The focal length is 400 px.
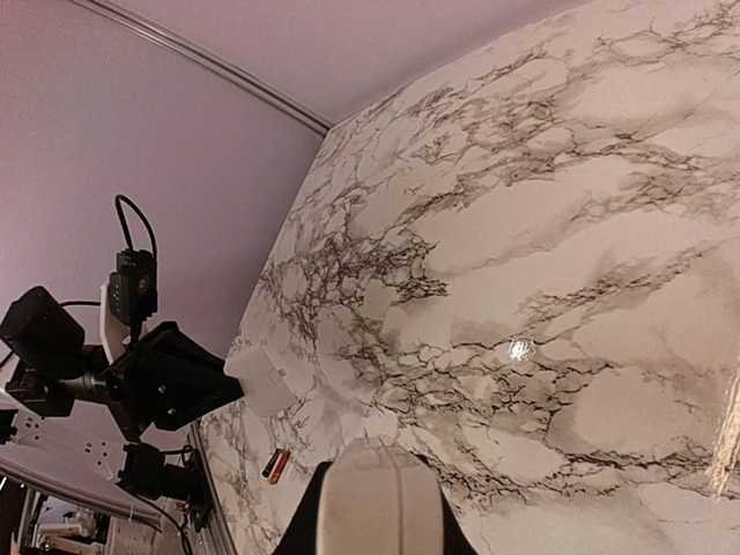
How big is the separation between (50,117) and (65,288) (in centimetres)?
35.9

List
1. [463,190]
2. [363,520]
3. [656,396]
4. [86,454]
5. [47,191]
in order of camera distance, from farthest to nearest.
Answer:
1. [47,191]
2. [86,454]
3. [463,190]
4. [656,396]
5. [363,520]

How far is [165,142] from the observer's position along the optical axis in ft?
2.403

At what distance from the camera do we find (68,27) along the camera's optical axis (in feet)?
1.948

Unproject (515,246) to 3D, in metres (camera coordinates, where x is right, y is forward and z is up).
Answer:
(0.110, 0.269, 0.020)

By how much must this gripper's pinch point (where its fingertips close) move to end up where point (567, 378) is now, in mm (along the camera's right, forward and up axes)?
(111, 100, -6)

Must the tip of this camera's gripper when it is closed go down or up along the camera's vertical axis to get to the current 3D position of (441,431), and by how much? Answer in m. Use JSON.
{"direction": "down", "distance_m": 0.056}

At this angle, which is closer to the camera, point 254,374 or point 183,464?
point 254,374

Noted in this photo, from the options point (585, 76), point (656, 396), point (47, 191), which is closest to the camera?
point (656, 396)

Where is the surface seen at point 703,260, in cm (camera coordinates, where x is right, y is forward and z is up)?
(17.3, 14.9, 0.7)

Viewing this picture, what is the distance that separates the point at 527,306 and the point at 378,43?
19.35 inches

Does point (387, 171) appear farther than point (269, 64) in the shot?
No

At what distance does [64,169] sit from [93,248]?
177mm

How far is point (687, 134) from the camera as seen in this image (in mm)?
174

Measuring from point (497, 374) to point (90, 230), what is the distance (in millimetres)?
777

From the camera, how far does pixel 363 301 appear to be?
1.351ft

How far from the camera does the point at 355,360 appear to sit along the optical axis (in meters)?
0.378

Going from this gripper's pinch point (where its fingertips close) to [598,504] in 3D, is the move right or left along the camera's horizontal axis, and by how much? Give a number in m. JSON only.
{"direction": "right", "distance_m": 0.112}

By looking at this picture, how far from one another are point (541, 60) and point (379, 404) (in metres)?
0.351

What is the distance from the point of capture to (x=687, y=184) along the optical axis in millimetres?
168

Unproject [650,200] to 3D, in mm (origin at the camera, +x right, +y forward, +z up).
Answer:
(169, 187, 43)

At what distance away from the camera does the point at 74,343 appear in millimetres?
275

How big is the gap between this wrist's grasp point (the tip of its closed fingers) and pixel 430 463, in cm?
17.7

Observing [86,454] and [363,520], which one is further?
[86,454]

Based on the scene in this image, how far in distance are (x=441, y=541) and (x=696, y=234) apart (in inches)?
7.90

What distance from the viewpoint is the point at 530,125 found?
303mm

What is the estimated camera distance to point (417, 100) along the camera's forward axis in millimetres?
513
